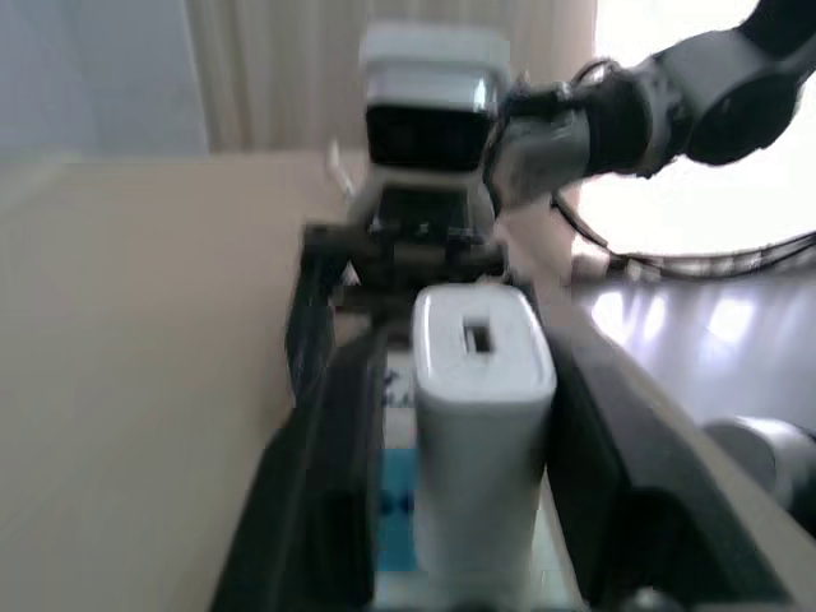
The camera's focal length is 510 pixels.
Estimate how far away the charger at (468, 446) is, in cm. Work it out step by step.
Physical size ≈ 2.1 cm
Opposite edges: (417, 447), (543, 446)
Size in pixels = √((543 − 417)² + (447 − 446)²) = 126 px
Depth = focal length × physical size ÷ size in pixels = 510 × 2.1 ÷ 126 = 8.5 cm
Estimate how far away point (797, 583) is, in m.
0.123
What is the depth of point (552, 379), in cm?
8.0
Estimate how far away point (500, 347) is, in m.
0.088
